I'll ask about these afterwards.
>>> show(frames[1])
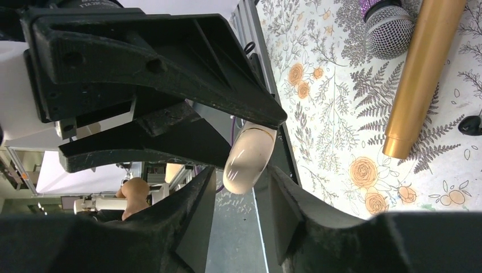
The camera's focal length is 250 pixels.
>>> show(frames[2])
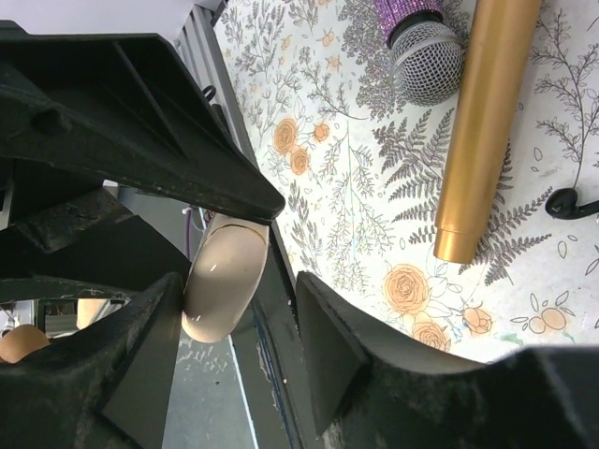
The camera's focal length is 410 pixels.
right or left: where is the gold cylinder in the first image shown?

Right

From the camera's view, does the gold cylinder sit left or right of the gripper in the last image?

Right

